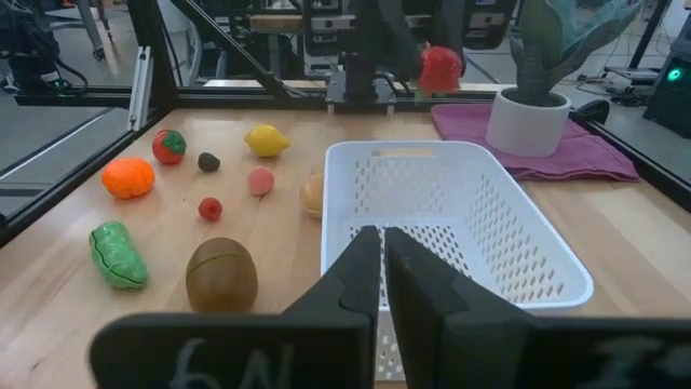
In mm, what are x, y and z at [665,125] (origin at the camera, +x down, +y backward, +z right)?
(-534, -2789, 2577)

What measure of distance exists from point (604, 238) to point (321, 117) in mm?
457

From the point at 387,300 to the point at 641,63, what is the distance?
4599mm

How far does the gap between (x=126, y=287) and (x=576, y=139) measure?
605 millimetres

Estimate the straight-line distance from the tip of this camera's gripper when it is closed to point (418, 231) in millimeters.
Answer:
259

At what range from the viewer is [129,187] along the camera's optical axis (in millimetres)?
398

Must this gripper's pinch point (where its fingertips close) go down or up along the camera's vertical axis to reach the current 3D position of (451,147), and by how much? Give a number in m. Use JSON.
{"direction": "up", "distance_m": 0.062}

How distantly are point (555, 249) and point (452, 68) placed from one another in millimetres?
145

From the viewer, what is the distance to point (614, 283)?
308 millimetres

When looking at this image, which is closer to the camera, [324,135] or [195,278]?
[195,278]

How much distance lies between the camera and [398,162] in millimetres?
349

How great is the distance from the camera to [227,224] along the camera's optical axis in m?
0.373

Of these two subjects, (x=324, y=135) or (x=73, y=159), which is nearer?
(x=324, y=135)

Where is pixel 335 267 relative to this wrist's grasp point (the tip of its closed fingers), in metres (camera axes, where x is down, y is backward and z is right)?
(-0.002, 0.031, -0.013)

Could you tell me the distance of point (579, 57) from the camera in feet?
1.436

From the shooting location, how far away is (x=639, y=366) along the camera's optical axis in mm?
35

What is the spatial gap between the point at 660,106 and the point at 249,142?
3.653m

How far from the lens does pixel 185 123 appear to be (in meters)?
0.608

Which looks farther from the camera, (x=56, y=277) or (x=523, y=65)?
(x=523, y=65)

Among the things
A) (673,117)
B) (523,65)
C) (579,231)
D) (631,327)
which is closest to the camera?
(631,327)

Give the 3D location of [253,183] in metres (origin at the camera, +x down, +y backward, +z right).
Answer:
(-0.011, -0.412, -0.107)

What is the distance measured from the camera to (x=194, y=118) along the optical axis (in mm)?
629

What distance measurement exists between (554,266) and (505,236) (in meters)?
0.063

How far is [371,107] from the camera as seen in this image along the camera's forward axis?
63.9 centimetres

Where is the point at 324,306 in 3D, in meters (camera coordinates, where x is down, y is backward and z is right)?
(0.020, -0.062, -0.004)

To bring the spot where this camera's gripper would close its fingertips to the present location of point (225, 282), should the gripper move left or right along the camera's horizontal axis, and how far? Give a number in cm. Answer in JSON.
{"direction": "left", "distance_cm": 9.7}

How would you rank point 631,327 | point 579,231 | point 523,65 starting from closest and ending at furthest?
1. point 631,327
2. point 579,231
3. point 523,65
